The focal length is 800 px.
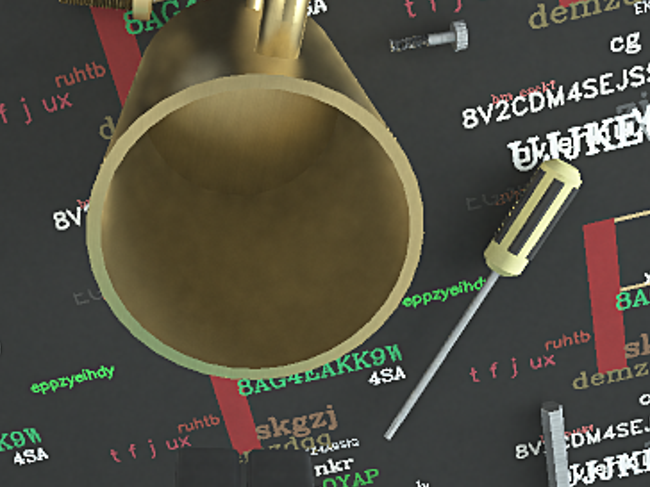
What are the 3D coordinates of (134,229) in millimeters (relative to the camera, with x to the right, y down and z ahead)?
(-51, -4, 212)

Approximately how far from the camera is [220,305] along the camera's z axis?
21.4cm

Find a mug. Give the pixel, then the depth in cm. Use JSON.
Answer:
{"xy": [254, 181], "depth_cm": 28.5}

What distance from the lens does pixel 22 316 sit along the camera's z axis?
301mm

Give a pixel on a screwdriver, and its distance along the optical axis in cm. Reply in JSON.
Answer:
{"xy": [511, 247], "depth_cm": 29.7}

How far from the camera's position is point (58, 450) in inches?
13.01

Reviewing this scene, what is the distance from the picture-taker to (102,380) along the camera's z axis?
31.8 centimetres

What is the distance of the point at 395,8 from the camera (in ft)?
0.882

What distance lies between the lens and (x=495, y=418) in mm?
349

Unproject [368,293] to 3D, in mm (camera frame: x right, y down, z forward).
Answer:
(10, 12, 197)

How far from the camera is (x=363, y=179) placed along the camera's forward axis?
230 millimetres

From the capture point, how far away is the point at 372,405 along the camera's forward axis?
13.34 inches

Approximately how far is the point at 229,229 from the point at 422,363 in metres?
0.113
